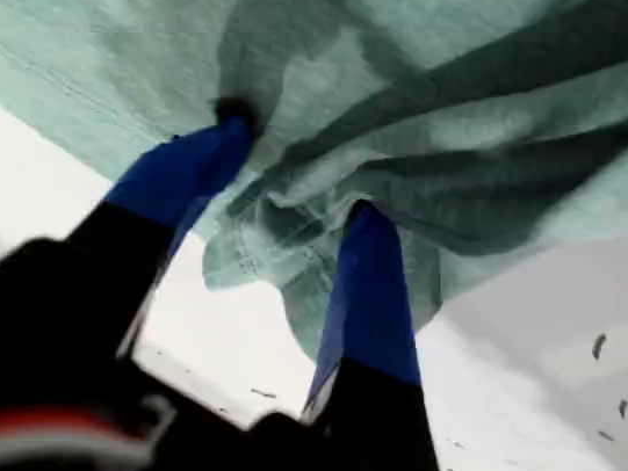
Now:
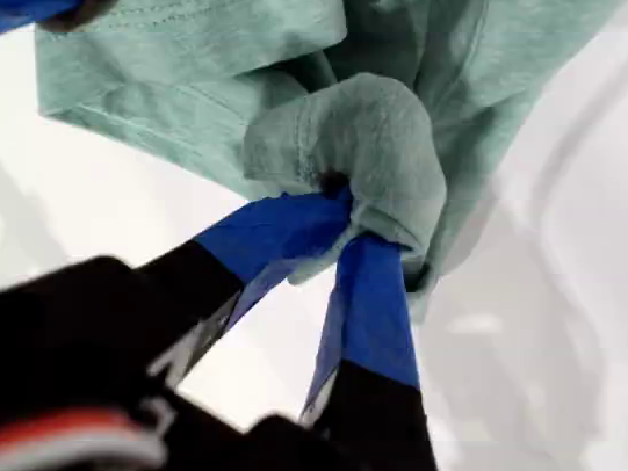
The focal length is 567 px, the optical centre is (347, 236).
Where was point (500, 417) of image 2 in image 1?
out of view
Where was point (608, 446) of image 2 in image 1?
out of view
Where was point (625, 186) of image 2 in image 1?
out of view
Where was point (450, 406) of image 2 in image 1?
[616, 336]
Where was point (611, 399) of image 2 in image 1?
out of view
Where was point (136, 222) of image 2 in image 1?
[19, 154]
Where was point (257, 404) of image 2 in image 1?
[300, 372]
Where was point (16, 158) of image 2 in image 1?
out of view
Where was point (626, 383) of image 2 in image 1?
out of view
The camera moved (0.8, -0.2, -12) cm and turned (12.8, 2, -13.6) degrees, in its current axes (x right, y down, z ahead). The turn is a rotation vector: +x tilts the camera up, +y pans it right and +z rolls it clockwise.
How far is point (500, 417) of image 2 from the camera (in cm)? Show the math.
In image 1: out of view, so can't triangulate
Depth by eye ≈ 26.2 cm
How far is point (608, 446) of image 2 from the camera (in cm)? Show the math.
In image 1: out of view, so can't triangulate
Depth by eye ≈ 24.6 cm
